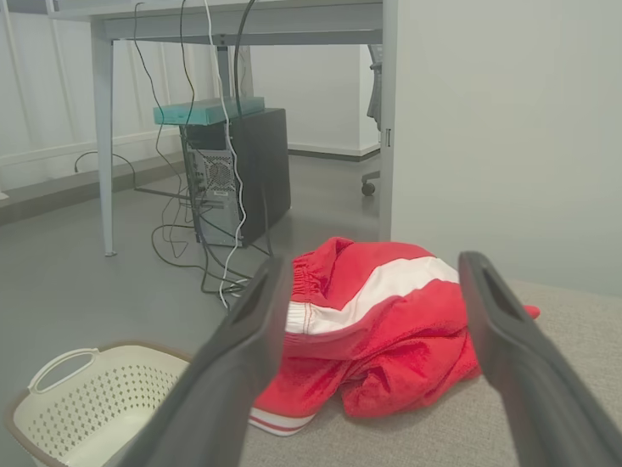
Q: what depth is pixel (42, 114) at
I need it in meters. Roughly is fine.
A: Estimated at 2.09 m.
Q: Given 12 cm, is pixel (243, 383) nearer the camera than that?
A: Yes.
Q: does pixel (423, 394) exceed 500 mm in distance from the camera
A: No.
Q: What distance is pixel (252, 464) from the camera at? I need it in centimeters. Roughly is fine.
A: About 27 cm from the camera.
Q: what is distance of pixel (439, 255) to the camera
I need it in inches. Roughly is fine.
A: Its depth is about 32 in.
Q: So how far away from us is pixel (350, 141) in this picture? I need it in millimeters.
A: 2812 mm.
